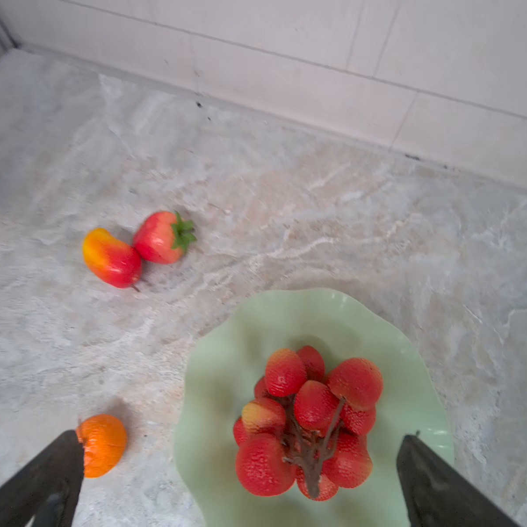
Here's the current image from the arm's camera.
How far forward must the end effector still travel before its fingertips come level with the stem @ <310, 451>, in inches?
3.1 in forward.
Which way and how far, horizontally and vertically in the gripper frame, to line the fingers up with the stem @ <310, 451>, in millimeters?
Go 48 mm to the right and 117 mm down.
